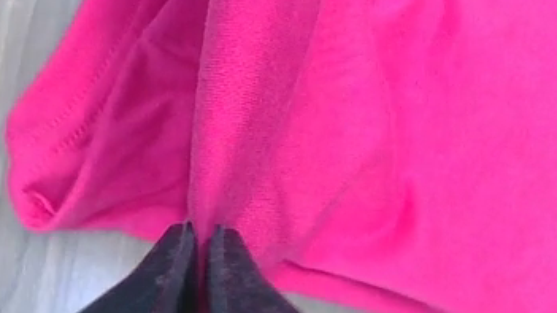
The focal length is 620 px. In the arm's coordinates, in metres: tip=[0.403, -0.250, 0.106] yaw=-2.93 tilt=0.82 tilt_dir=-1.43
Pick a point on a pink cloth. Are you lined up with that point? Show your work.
Pink cloth: pixel (367, 40)
Spot straight below the gripper: (197, 197)
Offset right in the picture ≈ 0.059 m
Offset up in the picture ≈ 0.056 m
Picture right, in the arm's axes = (cos(yaw), sin(yaw)) = (cos(-2.93), sin(-2.93)) = (-0.978, -0.210)
Picture up, in the arm's axes = (-sin(yaw), cos(yaw)) = (0.210, -0.978)
Move = offset right · picture right + offset up · picture up = 0.059 · (-0.978, -0.210) + 0.056 · (0.210, -0.978) = (-0.046, -0.067) m
Goal = tip + move = (0.403, -0.250) + (-0.046, -0.067) = (0.357, -0.317) m
Length of the move = √((-0.046)² + (-0.067)²) = 0.081 m
Lined up (within 0.02 m)? 0.081 ≥ 0.02, so no
